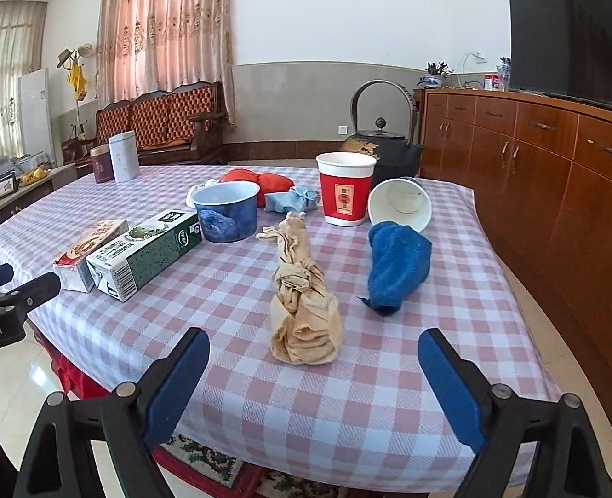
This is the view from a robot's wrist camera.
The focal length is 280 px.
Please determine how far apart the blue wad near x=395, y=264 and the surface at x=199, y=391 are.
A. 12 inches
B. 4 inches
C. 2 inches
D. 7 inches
D
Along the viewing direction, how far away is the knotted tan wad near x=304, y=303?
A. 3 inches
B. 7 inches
B
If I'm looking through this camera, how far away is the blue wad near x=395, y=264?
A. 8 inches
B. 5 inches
A
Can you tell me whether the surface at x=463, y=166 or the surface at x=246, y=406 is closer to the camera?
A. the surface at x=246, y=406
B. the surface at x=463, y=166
A
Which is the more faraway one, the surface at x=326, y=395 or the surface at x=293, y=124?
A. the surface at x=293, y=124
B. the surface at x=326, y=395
A
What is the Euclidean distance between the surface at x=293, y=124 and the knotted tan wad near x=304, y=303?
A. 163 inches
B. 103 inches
B
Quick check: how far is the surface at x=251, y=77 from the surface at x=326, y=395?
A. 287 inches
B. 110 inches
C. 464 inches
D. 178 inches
B
